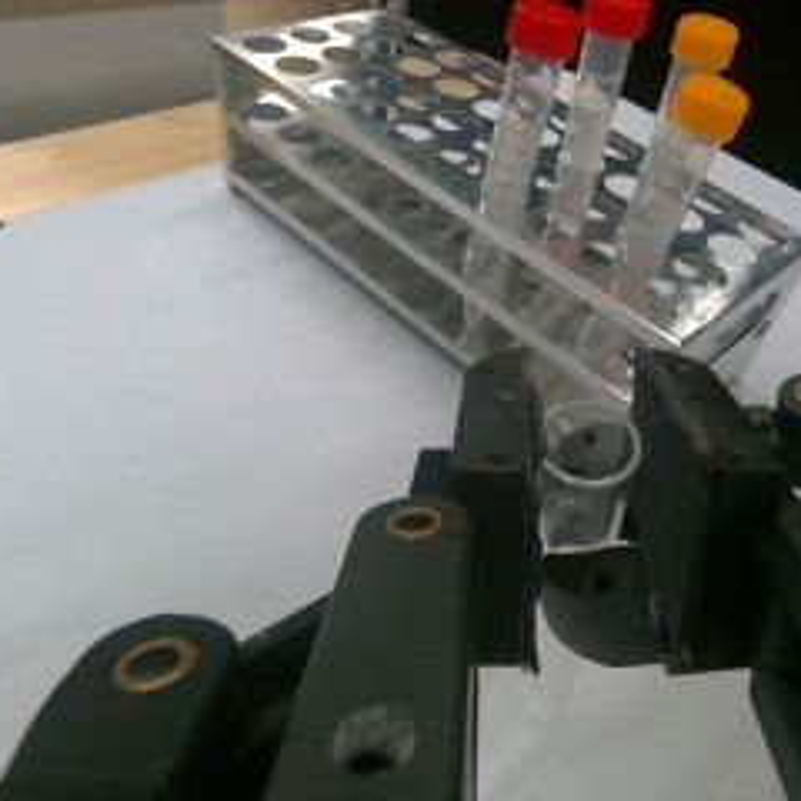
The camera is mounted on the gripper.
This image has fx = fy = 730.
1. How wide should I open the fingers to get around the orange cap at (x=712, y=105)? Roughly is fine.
2 centimetres
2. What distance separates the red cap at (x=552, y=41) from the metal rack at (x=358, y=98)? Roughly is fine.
11 centimetres
